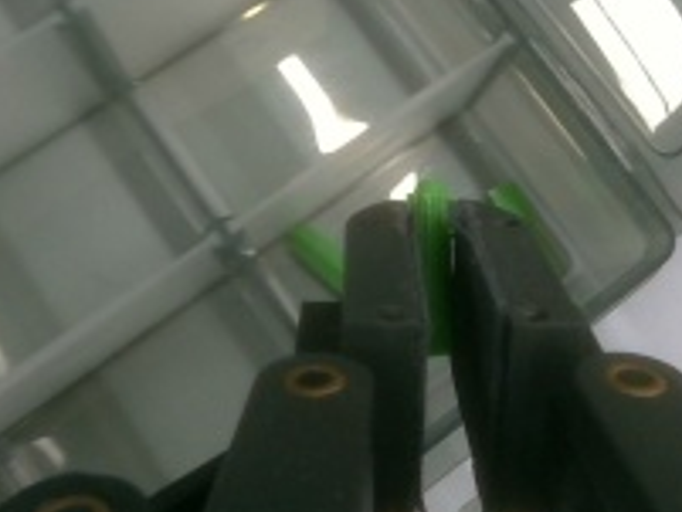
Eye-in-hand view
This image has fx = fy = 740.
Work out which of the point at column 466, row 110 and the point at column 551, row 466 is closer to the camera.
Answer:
point at column 551, row 466
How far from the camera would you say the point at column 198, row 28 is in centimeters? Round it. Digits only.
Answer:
16
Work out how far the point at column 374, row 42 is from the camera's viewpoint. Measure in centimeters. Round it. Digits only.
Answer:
17
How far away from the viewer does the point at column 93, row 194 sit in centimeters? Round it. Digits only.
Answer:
16
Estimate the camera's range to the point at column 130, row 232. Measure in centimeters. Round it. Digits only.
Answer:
16
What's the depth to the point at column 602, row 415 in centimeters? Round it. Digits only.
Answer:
7
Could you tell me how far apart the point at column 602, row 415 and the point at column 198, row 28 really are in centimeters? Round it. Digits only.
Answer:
13
